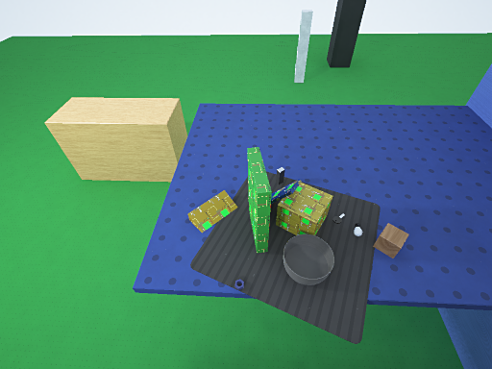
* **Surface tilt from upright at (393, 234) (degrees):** 90
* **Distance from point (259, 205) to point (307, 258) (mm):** 218
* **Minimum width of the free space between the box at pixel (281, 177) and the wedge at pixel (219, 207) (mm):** 155
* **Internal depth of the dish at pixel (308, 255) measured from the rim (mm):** 41
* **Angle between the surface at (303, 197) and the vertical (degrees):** 90
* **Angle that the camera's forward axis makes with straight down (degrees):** 44
